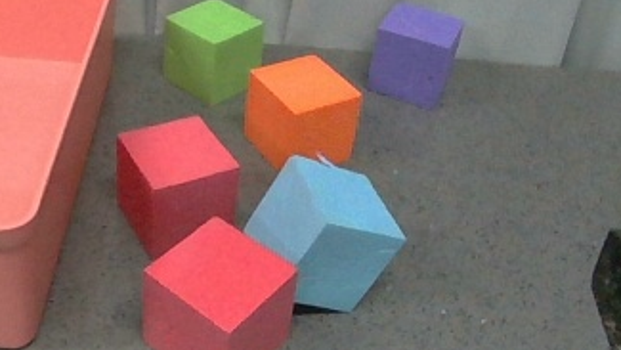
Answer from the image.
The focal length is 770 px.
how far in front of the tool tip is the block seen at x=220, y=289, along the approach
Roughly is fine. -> It's 8 inches.
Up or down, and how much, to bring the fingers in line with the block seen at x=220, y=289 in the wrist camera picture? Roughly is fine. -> About 8 inches down.
